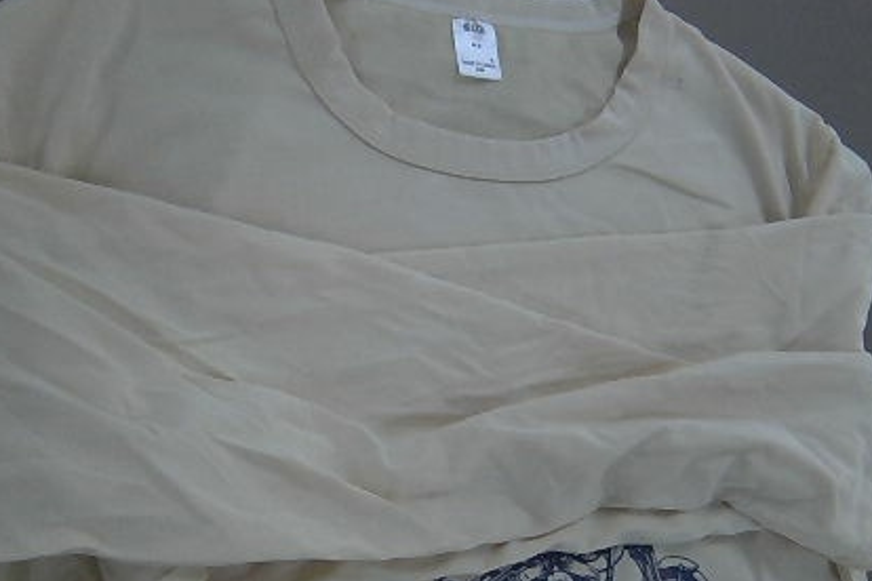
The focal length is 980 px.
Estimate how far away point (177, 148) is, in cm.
33.9
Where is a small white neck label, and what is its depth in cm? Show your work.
Location: (474, 38)
Edge pixels: (472, 20), (480, 77)
Apparent size = sqrt((480 - 472)**2 + (77 - 20)**2) = 58 px
Physical size ~ 2.5 cm
Distance from the camera = focal length * physical size / apparent size = 980 * 2.5 / 58 = 42.2 cm
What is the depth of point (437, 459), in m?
0.354
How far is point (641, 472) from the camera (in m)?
0.391
